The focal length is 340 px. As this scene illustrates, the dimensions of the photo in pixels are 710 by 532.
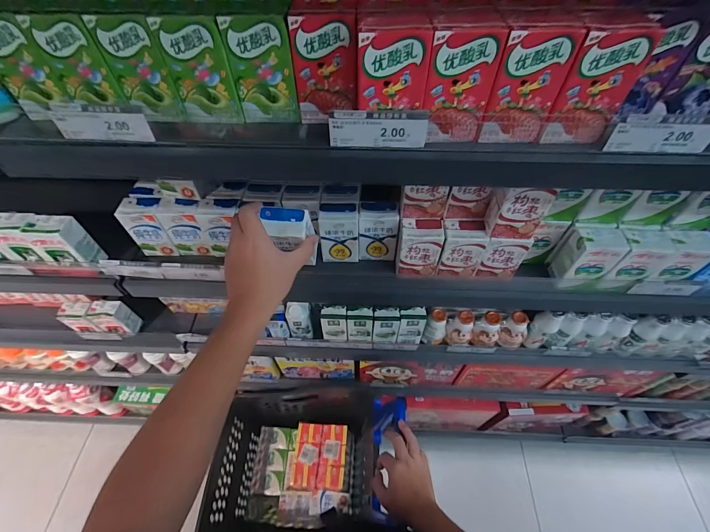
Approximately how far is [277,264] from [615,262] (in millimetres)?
492

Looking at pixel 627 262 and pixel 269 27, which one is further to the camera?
pixel 627 262

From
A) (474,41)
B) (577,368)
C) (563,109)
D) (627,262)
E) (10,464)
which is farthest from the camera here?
(10,464)

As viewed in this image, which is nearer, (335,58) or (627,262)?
(335,58)

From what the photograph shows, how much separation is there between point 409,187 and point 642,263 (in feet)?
1.208

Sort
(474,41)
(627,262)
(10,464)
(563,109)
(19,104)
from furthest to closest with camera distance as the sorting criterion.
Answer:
(10,464) > (627,262) > (19,104) > (563,109) > (474,41)

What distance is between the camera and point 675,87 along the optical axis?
0.356m

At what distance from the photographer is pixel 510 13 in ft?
1.028

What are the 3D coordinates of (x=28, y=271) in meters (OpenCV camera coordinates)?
(-0.563, 0.010, 0.590)

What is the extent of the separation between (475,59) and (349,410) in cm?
103.3

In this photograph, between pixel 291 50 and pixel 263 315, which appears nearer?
pixel 291 50

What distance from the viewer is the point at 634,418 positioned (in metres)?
1.158

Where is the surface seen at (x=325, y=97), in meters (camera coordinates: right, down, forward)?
(-0.032, -0.186, 0.378)

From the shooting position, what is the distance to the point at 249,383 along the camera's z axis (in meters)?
1.024

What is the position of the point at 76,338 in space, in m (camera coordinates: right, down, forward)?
(-0.680, 0.176, 0.834)

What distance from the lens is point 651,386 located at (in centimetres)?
93.8

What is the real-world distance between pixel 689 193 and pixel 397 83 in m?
0.444

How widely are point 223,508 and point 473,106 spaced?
1133 millimetres

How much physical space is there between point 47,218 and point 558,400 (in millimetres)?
1322

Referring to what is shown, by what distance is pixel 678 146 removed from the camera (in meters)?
0.347

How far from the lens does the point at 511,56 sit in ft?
1.004

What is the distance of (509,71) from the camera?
1.034ft

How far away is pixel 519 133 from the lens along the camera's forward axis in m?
0.362
